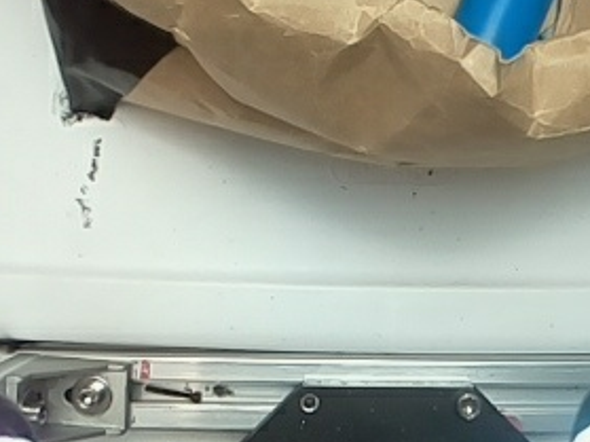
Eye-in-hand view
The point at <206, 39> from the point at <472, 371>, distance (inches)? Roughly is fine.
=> Approximately 7 inches.
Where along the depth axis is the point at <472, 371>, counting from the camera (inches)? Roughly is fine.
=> Approximately 11 inches.
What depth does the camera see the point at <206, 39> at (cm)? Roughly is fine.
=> Approximately 18 centimetres.
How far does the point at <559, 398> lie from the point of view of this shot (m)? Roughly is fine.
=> Approximately 0.28 metres.
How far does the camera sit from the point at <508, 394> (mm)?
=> Approximately 282 millimetres.
